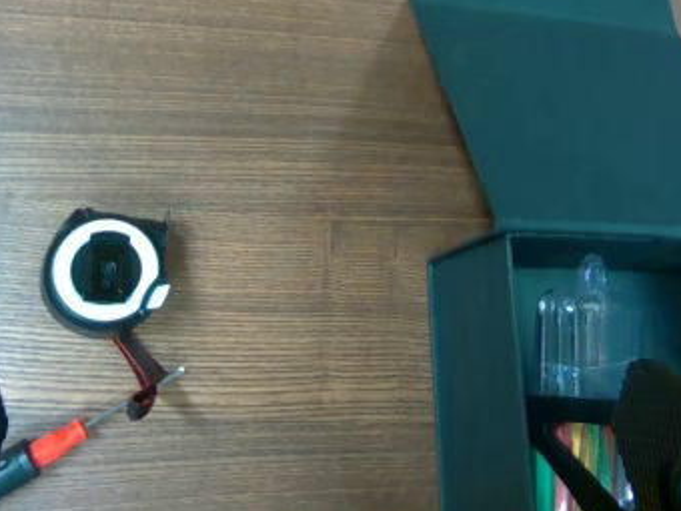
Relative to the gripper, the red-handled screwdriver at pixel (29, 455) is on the left.
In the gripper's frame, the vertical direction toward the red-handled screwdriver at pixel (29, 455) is down.
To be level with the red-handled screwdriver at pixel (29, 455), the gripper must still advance 121 mm.
